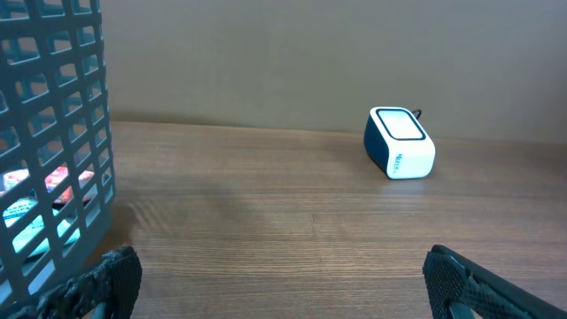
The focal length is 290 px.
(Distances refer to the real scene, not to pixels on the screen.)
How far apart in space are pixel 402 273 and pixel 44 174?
33.9cm

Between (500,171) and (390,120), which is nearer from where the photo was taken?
(390,120)

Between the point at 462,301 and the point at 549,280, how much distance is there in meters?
0.362

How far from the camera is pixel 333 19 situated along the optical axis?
20.86 inches

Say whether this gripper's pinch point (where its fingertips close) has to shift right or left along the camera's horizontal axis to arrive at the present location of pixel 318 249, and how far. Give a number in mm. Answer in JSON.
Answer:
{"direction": "right", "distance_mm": 40}

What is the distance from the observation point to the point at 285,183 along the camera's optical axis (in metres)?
0.447

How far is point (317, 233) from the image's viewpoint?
35.7 centimetres

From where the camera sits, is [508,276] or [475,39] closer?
[508,276]

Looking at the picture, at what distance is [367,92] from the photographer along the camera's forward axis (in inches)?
23.82

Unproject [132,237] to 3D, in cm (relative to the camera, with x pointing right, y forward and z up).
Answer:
(-17.4, 32.6, -8.7)

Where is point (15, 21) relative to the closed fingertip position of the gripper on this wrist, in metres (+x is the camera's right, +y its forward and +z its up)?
(-0.152, 0.067, 0.112)

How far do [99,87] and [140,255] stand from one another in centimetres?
17.6

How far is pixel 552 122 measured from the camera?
2.189ft

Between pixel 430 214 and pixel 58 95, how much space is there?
441 millimetres

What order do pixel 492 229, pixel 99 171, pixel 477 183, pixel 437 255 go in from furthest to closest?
pixel 477 183 → pixel 492 229 → pixel 99 171 → pixel 437 255

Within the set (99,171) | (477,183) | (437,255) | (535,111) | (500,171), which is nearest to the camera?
(437,255)

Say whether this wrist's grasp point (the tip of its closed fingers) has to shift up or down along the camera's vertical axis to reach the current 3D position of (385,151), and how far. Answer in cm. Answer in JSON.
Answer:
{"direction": "up", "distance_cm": 4.9}

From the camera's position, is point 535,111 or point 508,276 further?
point 535,111

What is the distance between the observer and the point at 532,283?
1.037 feet

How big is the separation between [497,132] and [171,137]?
2.391ft

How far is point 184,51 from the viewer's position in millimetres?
545

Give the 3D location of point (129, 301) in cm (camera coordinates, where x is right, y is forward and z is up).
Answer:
(-4.9, 9.0, -4.4)

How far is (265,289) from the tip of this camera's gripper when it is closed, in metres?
0.210

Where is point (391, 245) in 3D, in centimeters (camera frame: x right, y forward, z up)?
(12.9, 34.9, -10.4)

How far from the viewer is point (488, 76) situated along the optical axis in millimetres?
601

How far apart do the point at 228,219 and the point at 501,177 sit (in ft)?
1.627

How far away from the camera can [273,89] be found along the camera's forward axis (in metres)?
0.591
